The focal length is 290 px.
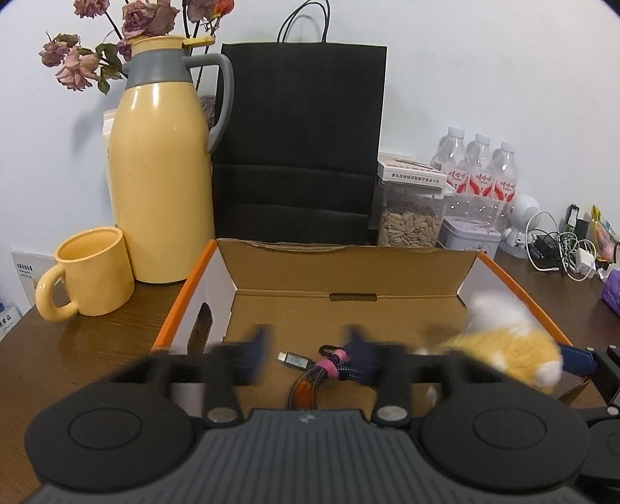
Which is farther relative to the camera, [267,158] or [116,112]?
[267,158]

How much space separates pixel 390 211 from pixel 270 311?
24.5 cm

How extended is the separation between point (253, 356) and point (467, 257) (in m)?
0.322

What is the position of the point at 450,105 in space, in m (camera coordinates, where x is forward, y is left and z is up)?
(0.450, -0.271, 0.295)

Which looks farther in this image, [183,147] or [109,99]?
[109,99]

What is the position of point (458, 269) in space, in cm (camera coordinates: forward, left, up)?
(33.7, -19.2, -1.3)

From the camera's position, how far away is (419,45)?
0.400 meters

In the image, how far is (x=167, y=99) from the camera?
10.42 inches

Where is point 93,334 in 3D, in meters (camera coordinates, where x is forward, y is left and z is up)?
(0.245, 0.237, -0.083)

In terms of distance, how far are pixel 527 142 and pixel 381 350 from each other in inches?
25.36

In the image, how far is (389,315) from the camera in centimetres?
32.0

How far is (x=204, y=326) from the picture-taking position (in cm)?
23.2

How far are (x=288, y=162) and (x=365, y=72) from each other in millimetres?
180

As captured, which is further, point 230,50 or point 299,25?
point 299,25

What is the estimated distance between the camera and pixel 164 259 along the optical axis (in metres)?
0.328

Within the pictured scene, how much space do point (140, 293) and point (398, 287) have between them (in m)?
0.327

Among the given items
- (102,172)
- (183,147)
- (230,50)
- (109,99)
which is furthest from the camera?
(102,172)

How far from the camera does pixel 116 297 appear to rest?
11.20 inches

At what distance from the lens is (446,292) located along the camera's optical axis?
35.4 centimetres

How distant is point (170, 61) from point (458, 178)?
0.492 meters

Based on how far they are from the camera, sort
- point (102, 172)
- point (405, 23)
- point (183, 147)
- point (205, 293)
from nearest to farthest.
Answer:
point (205, 293)
point (183, 147)
point (405, 23)
point (102, 172)

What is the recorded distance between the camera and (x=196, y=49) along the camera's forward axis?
1.343ft

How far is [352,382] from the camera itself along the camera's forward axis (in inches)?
9.15
